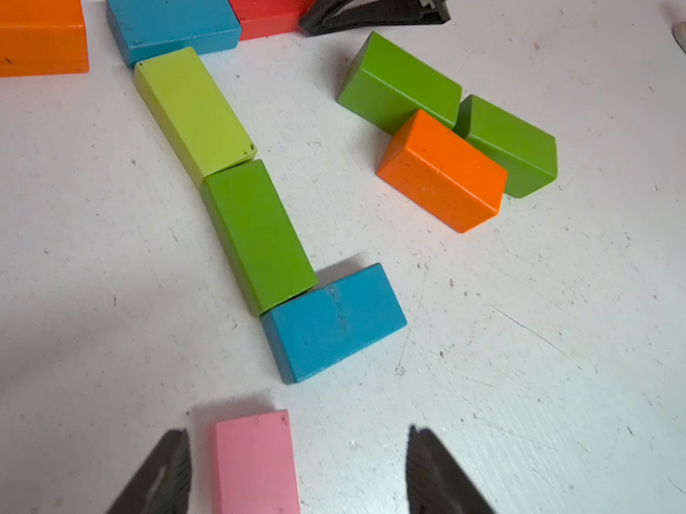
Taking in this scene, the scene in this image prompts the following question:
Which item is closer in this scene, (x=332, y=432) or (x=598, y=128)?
(x=332, y=432)

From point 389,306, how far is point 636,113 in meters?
0.305

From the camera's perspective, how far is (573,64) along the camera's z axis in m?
0.363

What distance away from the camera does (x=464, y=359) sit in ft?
0.769

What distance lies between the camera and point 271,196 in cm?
19.5

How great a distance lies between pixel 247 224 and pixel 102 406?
8.4 centimetres

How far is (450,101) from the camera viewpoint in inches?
9.53

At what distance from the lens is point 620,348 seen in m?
0.286

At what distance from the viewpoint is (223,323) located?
0.610ft

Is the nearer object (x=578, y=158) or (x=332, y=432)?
(x=332, y=432)

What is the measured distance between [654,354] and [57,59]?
1.175ft

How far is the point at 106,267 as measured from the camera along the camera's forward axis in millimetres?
170

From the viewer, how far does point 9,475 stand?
0.465 feet

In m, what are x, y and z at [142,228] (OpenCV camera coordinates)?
(-0.086, -0.011, 0.180)

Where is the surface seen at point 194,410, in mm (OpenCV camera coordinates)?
(-58, 55, 173)

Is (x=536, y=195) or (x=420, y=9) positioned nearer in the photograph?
(x=420, y=9)

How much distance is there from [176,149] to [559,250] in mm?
232

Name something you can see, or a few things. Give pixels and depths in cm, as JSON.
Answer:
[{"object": "dark green block", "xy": [258, 232], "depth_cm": 18.9}, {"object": "pink block", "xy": [255, 507], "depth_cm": 16.1}, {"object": "light green block", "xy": [194, 112], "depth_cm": 19.0}]
